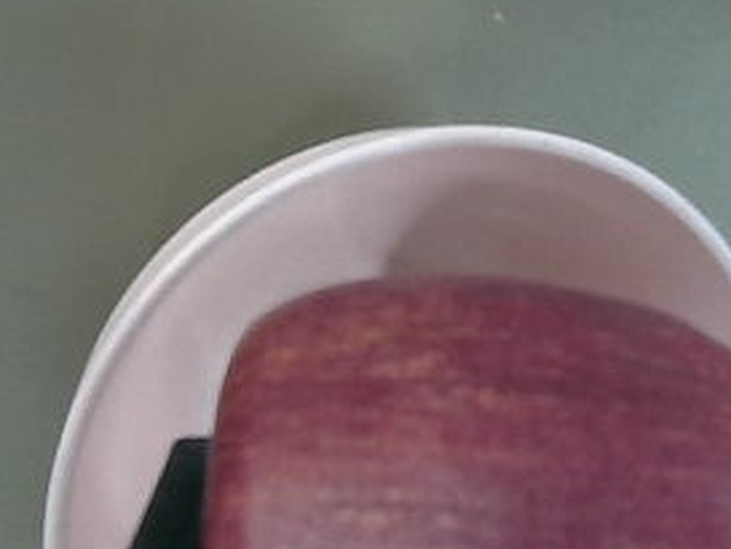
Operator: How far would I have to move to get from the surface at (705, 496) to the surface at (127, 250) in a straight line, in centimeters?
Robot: 13 centimeters
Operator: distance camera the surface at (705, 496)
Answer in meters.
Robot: 0.12 meters
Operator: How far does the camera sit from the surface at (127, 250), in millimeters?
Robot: 229 millimeters
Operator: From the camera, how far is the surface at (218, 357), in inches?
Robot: 9 inches
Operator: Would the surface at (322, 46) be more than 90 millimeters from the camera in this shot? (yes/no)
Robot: yes
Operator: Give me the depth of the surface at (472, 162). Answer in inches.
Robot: 9 inches
